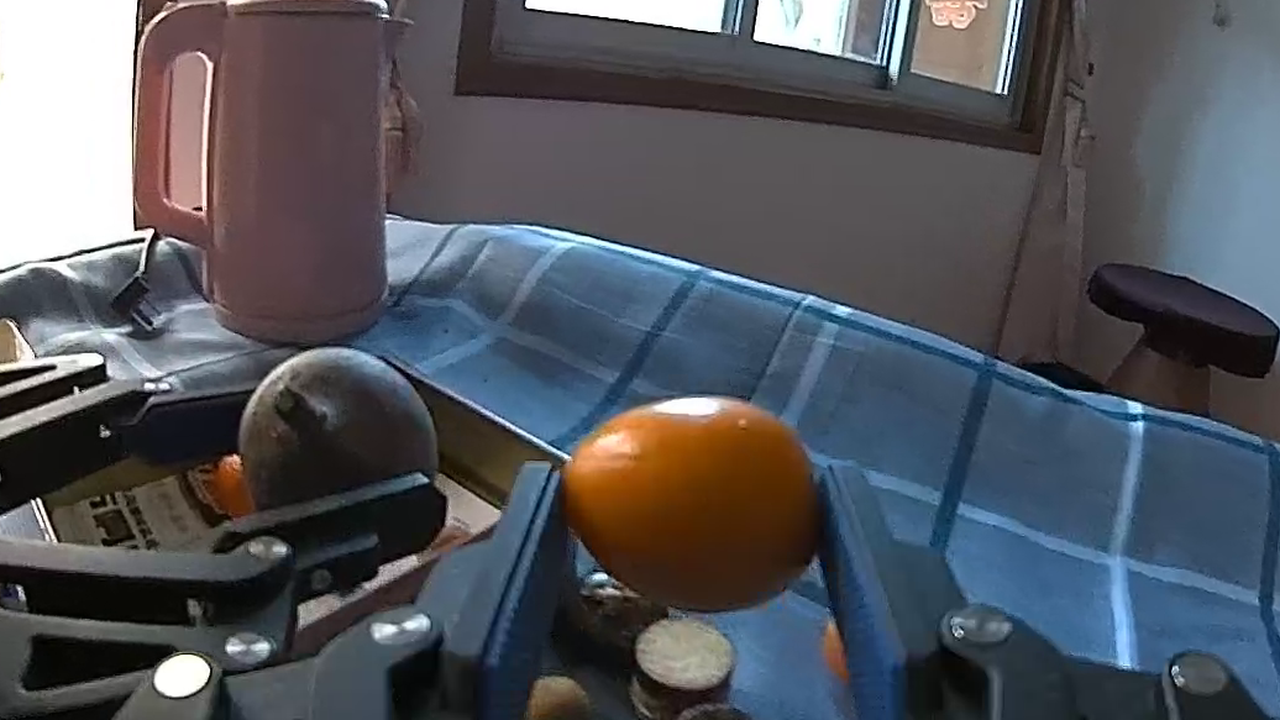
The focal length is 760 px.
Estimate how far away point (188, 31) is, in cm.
39.8
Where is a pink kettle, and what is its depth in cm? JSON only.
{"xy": [292, 217], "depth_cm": 44.5}
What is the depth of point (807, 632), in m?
0.285
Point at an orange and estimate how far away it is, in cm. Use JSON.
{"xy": [691, 502], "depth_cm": 10.3}
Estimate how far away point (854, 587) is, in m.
0.087
